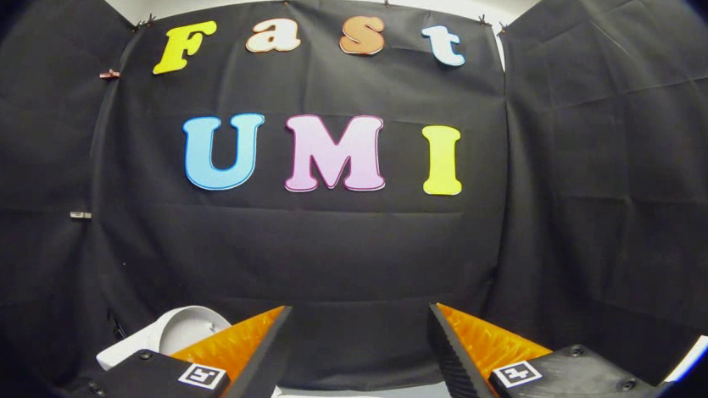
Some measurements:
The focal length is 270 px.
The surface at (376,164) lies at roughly 95.2 cm from the camera.
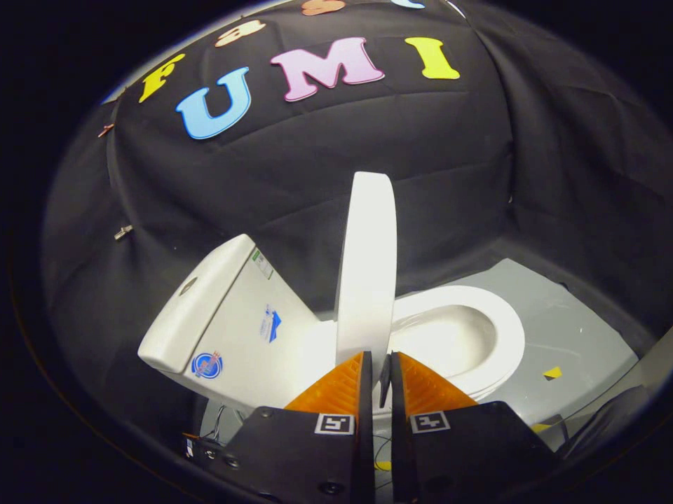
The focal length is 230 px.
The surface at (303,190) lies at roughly 80.7 cm from the camera.
